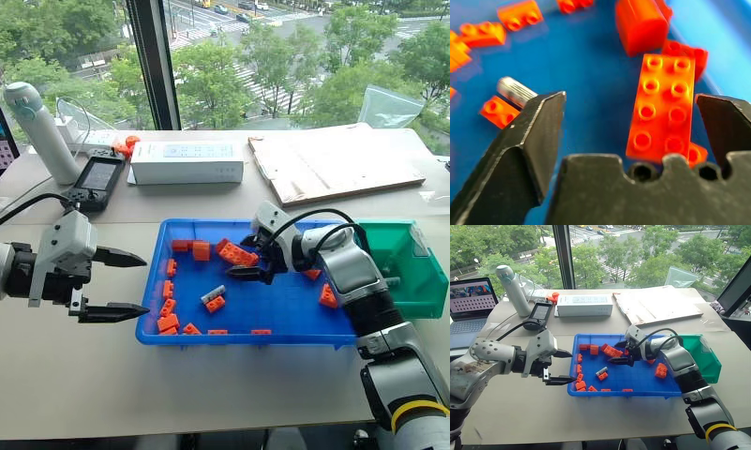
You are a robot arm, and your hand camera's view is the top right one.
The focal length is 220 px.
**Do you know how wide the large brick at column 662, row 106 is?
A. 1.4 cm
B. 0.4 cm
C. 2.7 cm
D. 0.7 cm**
C.

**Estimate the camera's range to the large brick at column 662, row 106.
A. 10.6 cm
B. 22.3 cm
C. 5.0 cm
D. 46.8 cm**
A.

